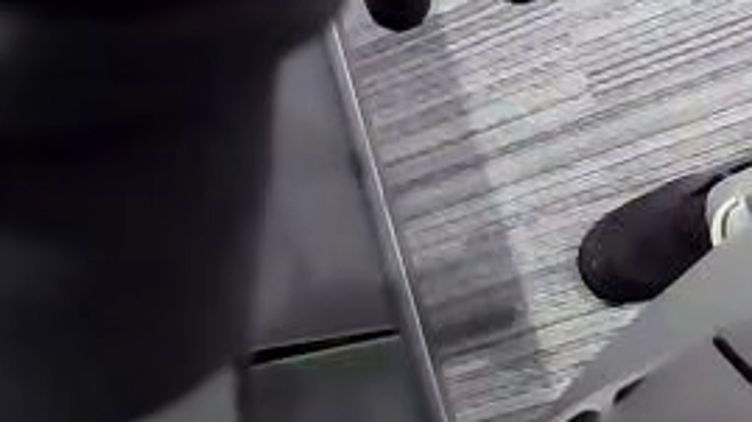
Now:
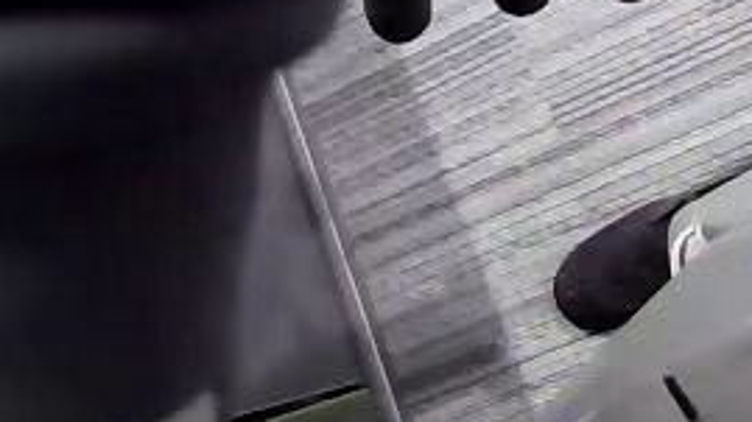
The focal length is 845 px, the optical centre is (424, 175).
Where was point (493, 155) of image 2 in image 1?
[525, 118]
